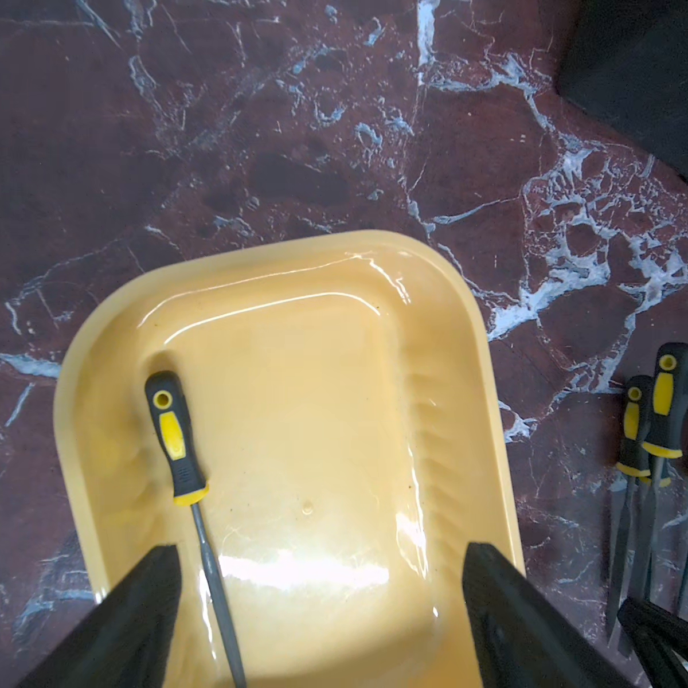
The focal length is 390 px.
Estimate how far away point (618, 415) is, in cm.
26.3
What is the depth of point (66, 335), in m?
0.185
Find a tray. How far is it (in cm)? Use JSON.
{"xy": [319, 340], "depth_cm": 20.8}
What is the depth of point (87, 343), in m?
0.128
